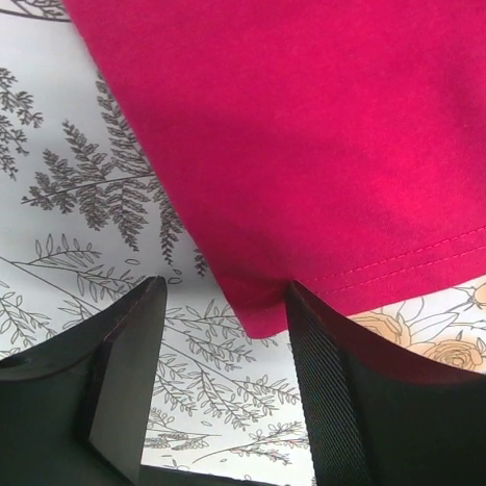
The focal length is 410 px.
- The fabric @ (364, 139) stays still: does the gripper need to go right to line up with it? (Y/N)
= Y
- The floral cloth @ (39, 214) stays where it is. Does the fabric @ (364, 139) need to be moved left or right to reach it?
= left
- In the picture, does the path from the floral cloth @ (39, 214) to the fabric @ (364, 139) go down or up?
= up
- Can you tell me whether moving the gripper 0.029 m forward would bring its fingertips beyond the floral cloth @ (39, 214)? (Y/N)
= Y
